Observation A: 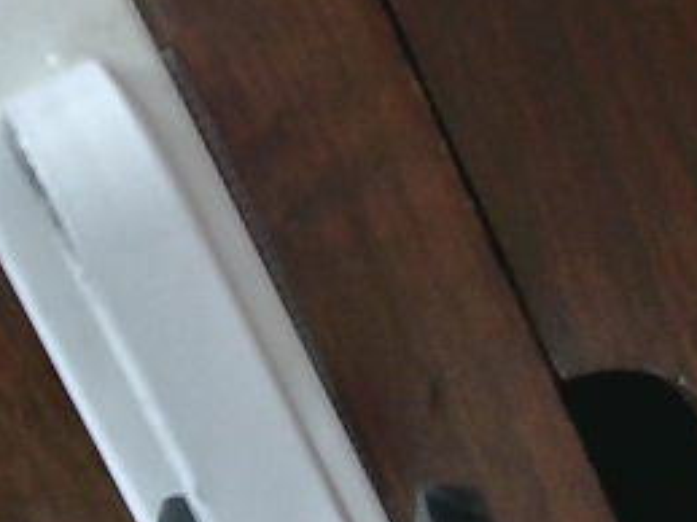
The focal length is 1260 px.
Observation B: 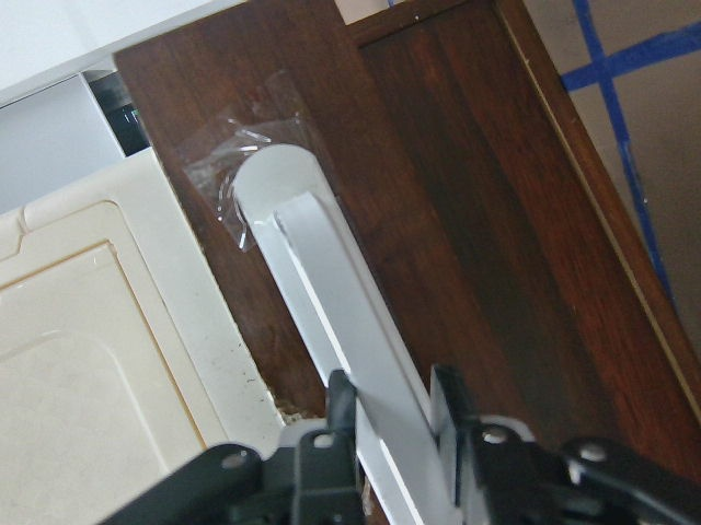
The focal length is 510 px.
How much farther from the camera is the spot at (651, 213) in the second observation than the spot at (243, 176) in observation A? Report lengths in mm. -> 83
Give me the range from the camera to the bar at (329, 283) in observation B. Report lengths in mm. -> 143
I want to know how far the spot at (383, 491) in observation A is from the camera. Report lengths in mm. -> 172
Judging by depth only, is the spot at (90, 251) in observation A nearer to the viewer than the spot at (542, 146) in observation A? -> Yes.
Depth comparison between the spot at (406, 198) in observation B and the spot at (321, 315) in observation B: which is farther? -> spot at (406, 198) in observation B
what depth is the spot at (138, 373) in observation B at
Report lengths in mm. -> 253
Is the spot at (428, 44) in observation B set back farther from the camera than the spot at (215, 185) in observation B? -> Yes.
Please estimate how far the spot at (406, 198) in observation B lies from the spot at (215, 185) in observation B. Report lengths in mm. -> 70
